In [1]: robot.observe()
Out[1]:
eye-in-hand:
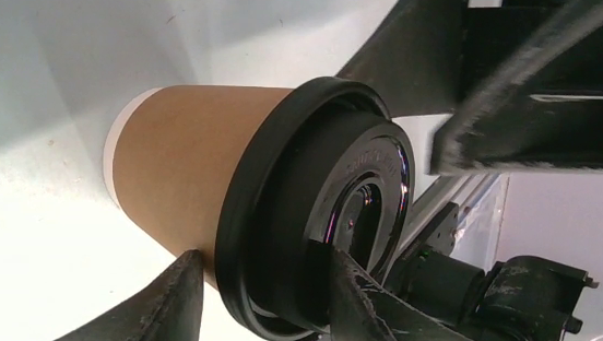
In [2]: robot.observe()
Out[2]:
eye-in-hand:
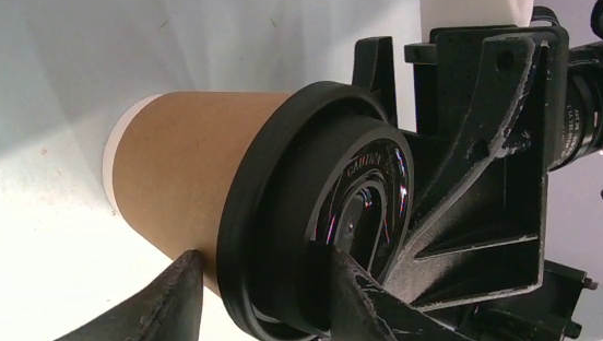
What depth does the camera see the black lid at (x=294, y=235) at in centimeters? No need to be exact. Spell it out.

Twelve centimetres.

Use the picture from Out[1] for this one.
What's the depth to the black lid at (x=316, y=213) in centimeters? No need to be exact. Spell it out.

Twelve centimetres.

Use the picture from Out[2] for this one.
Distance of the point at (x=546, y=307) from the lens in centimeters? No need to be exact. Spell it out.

Thirty-eight centimetres.

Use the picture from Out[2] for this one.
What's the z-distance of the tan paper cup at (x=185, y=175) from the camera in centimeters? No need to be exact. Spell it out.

Fourteen centimetres.

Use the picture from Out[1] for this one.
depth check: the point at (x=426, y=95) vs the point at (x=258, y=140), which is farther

The point at (x=426, y=95).

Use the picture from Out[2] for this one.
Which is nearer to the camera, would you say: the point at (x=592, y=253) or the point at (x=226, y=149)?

The point at (x=226, y=149).

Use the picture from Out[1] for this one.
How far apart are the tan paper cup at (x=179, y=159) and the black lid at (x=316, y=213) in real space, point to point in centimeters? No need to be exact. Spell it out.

Five centimetres.

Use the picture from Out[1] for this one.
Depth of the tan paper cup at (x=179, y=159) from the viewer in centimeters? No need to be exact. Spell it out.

Fourteen centimetres.

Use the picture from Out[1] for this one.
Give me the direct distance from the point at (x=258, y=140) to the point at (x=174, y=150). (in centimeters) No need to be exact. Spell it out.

Four centimetres.

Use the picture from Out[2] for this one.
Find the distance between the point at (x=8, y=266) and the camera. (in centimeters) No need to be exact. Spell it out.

Sixteen centimetres.

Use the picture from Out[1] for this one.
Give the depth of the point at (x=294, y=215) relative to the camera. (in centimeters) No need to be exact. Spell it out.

Twelve centimetres.

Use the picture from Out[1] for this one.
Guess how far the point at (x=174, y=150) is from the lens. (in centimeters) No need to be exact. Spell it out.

Fifteen centimetres.

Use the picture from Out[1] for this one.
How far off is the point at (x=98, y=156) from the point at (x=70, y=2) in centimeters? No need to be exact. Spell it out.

Six centimetres.

